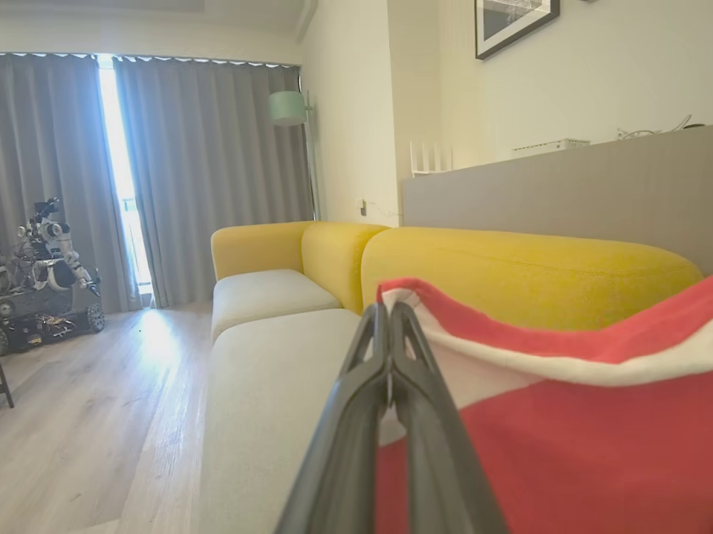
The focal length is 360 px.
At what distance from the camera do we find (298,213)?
3.725 m

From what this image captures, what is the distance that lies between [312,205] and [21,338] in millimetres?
2449

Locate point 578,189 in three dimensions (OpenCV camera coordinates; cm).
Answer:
(56.6, -19.8, 88.2)

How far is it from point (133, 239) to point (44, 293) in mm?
819

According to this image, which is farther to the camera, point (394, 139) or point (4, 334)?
point (4, 334)

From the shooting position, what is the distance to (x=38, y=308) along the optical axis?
8.575 ft

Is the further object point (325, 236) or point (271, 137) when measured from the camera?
point (271, 137)

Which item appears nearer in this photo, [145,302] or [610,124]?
[610,124]

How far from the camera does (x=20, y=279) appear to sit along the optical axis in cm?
274.1

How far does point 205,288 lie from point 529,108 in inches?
122.21

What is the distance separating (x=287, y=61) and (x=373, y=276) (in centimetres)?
297.6

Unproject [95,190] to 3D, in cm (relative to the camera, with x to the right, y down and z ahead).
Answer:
(-215.5, -63.5, 315.3)

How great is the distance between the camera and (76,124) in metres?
3.067

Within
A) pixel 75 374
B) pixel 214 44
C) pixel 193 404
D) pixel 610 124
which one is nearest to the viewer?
pixel 610 124

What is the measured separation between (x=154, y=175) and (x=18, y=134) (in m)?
0.980

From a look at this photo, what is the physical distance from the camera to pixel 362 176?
2.328 metres

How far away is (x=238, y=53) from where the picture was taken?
3392mm

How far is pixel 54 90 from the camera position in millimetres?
2986

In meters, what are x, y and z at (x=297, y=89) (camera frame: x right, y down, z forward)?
(-0.561, -1.717, 3.618)

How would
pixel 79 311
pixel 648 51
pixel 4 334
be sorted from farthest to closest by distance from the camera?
pixel 79 311, pixel 4 334, pixel 648 51

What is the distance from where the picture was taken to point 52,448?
133.0 cm

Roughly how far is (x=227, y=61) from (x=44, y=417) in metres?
3.085

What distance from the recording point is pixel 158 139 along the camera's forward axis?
3269 mm
